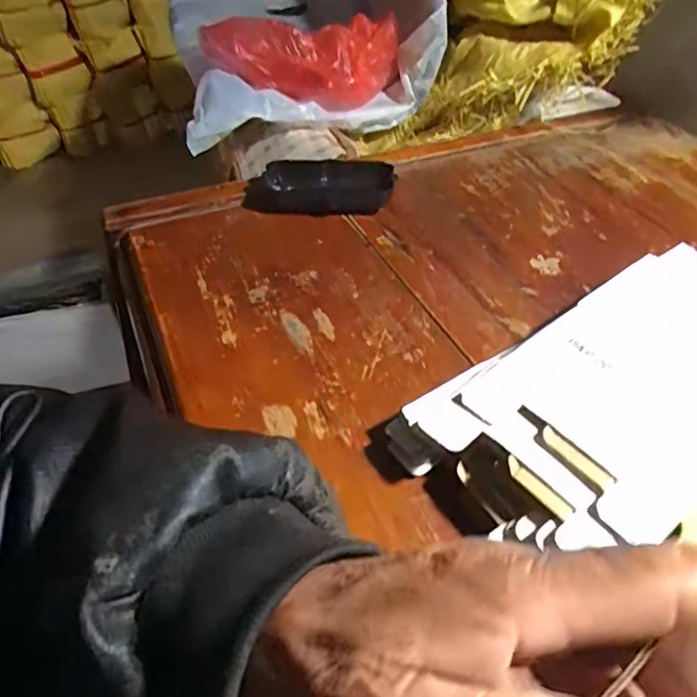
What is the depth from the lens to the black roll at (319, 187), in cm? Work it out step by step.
Opposite edges: (245, 188), (394, 187)
True span across the view ≈ 13.1 cm
Span in pixels = √((394 - 245)² + (188 - 187)²) = 149 px
Focal length ≈ 550 px
Depth = focal length · true span / span in pixels = 550 · 13.1 / 149 = 48.4 cm
